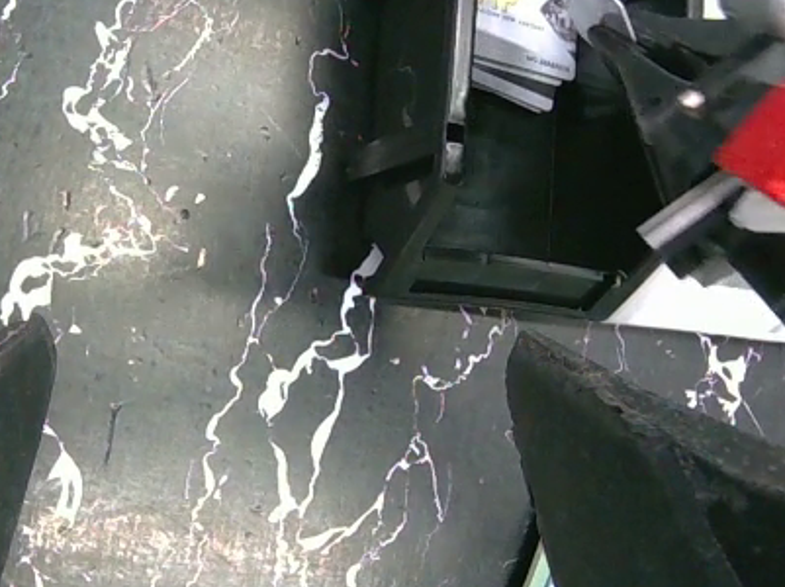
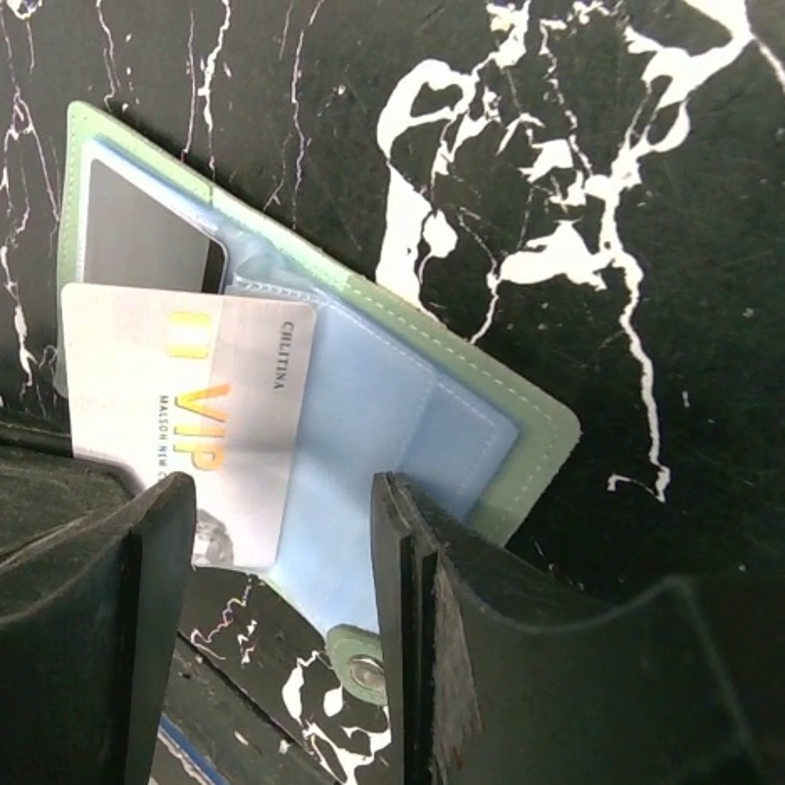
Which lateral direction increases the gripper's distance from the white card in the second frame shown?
right

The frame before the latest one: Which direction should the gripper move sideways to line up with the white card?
right

